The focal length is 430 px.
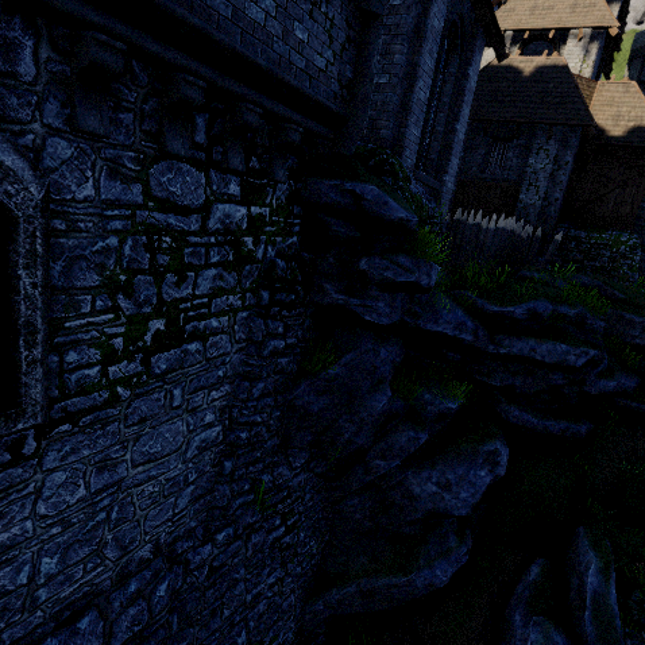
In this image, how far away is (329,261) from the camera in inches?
332

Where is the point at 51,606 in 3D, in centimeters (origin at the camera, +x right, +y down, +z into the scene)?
(-335, 353, 541)

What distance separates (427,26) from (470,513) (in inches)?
456

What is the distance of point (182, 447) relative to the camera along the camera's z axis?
6.70 meters

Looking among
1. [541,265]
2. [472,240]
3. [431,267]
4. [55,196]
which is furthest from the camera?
[541,265]

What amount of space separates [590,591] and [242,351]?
32.0ft

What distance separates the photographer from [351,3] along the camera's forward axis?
22.1ft

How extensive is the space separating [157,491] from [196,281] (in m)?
3.20

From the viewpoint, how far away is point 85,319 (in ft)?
15.8

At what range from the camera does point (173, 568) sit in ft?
22.9

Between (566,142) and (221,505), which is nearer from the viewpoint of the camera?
(221,505)

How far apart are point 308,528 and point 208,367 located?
18.2ft

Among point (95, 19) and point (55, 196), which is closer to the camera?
point (95, 19)

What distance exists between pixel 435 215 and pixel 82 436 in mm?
10617

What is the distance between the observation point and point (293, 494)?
9275 mm

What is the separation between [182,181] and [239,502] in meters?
5.76

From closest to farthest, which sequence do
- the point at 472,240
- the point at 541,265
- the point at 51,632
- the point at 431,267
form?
the point at 51,632
the point at 431,267
the point at 472,240
the point at 541,265

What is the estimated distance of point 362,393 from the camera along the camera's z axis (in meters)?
9.80

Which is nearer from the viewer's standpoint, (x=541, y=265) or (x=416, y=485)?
(x=416, y=485)

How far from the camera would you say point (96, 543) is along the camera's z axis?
5744 mm

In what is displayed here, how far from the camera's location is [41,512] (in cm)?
495

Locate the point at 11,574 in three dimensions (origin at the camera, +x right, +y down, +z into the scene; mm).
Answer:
(-3436, 2792, 4841)

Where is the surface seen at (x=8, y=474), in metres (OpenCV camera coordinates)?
(-3.23, 1.57, 4.53)
